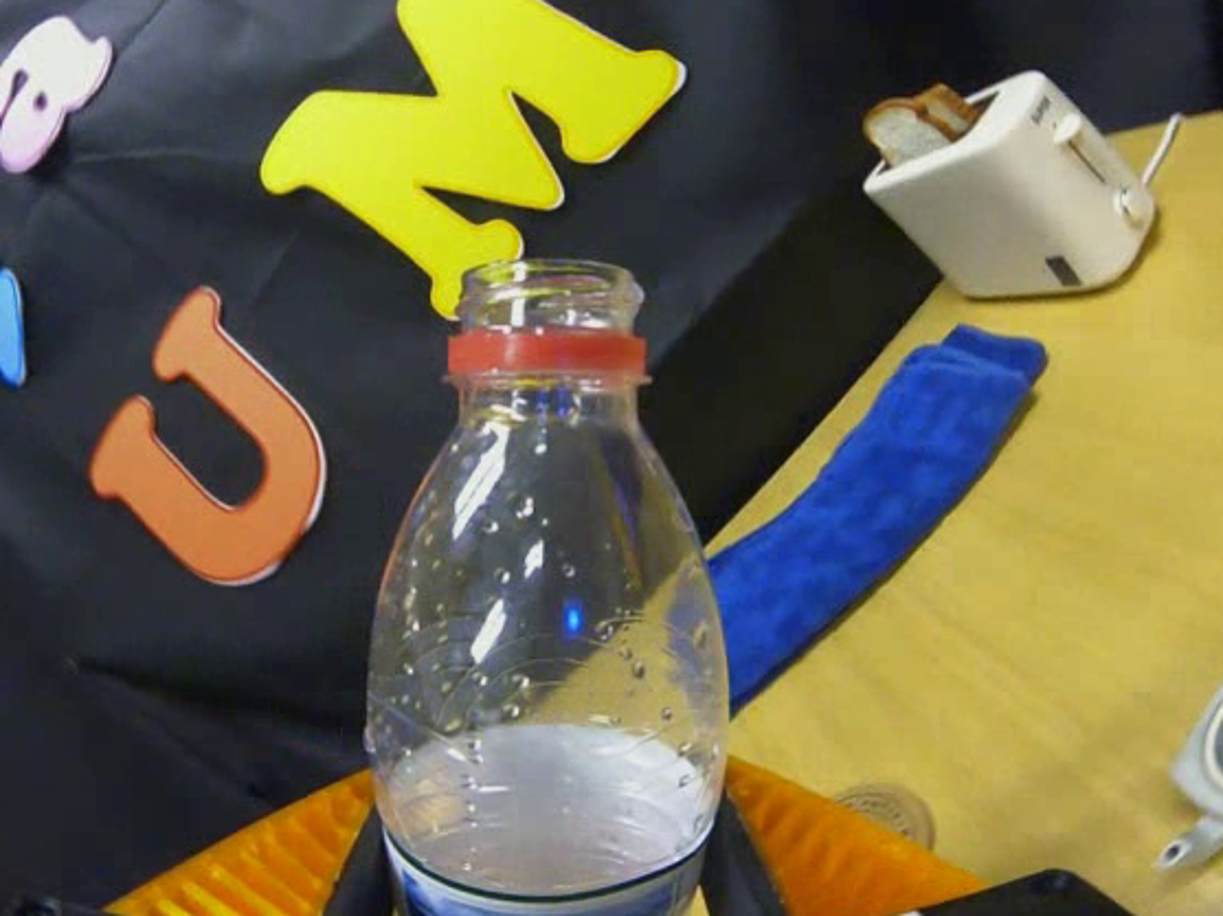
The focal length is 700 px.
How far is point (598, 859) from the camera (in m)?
0.092
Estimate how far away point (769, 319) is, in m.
0.573
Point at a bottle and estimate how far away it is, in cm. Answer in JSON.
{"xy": [547, 657], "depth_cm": 9.4}
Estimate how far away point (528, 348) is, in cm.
9.8
